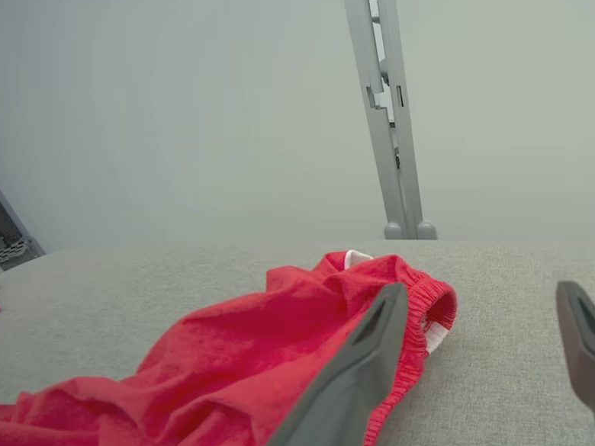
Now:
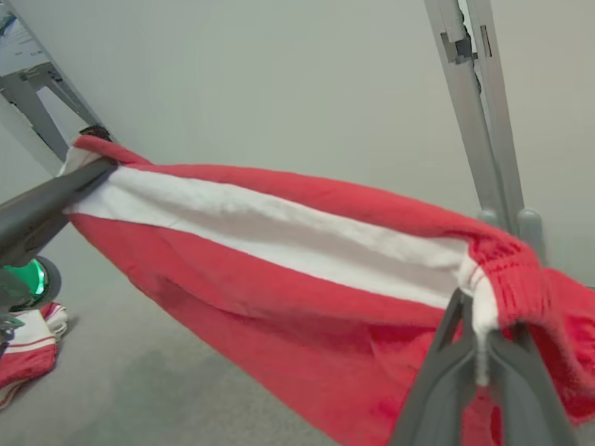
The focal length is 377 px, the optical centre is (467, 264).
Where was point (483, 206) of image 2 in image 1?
[389, 220]
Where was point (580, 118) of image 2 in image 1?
[463, 154]
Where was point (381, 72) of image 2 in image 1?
[314, 108]
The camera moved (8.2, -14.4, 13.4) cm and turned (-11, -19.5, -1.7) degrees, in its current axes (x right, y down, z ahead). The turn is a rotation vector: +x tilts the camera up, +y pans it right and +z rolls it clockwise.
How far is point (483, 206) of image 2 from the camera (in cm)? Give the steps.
Same point in image 1: (389, 220)
Lens distortion: small
Without the rotation = (389, 220) rotated by (11, 19.5, 1.7) degrees = (521, 144)
Parallax in y = 144 - 206 = -62 px
Pixels from centre = 144 - 264 = -120 px
Depth = (focal length * move down - pixels from centre * move ahead) / parallax = (377 * (-14.4) - (-120) * 13.4) / (-62) = (-5428.8 - (-1608)) / (-62) = -3820.8 / (-62) = 61.6 cm
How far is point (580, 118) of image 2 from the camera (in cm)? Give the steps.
Same point in image 1: (463, 154)
Lens distortion: small
Without the rotation = (463, 154) rotated by (11, 19.5, 1.7) degrees = (607, 61)
Parallax in y = 61 - 118 = -57 px
Pixels from centre = 61 - 264 = -203 px
Depth = (focal length * move down - pixels from centre * move ahead) / parallax = (377 * (-14.4) - (-203) * 13.4) / (-57) = (-5428.8 - (-2720.2)) / (-57) = -2708.6 / (-57) = 47.5 cm
